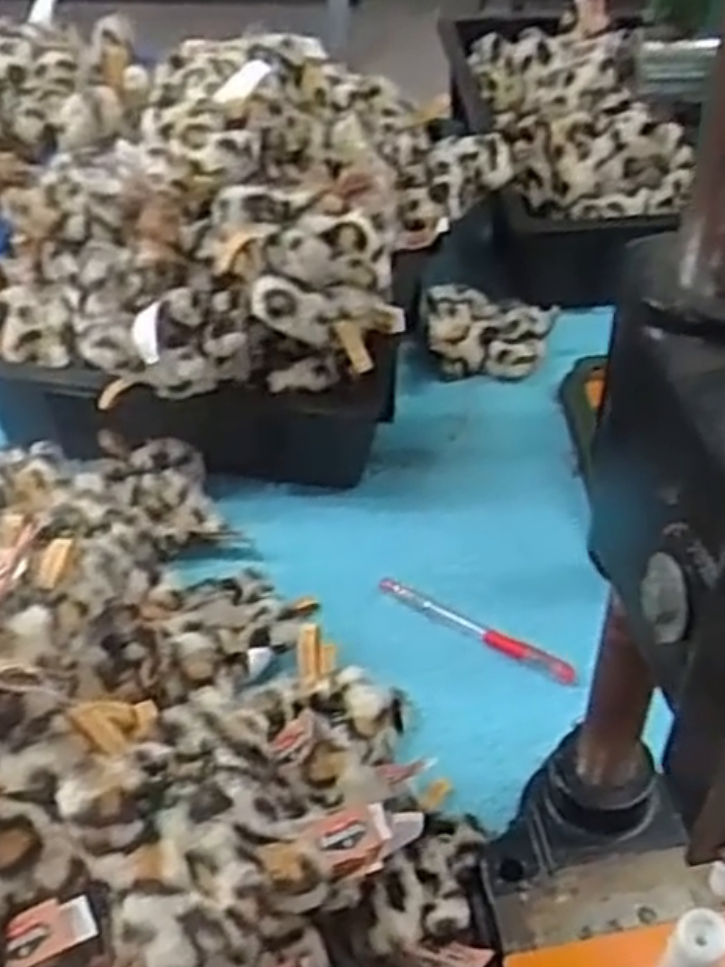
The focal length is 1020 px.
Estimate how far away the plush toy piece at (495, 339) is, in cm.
87.1
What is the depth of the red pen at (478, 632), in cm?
67.4
